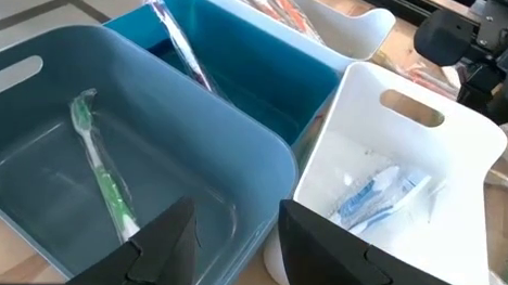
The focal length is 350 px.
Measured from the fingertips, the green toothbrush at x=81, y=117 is 21 cm away.
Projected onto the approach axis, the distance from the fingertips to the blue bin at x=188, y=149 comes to 17 cm.
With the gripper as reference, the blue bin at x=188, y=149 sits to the left.
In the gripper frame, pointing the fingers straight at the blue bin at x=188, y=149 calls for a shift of 2 cm left and 3 cm down.
